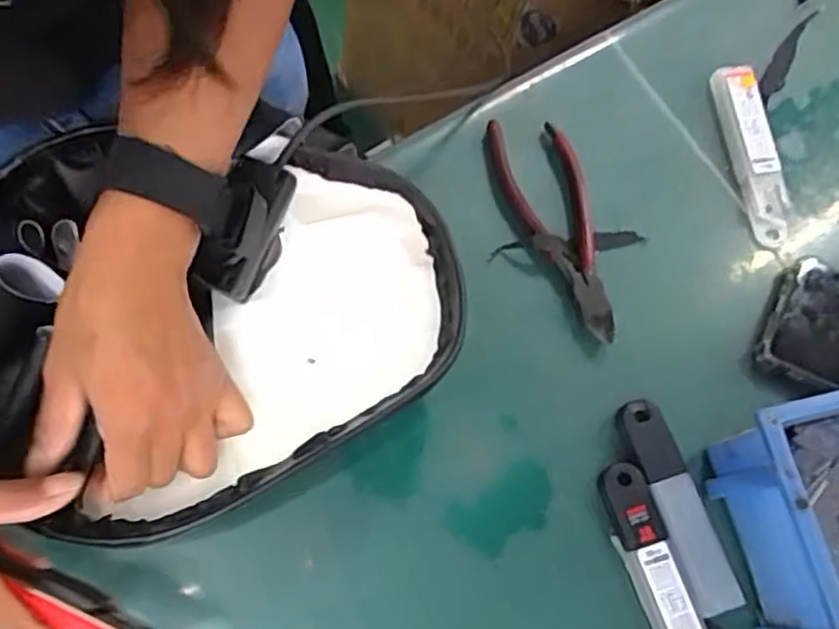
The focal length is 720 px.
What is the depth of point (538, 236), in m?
0.46
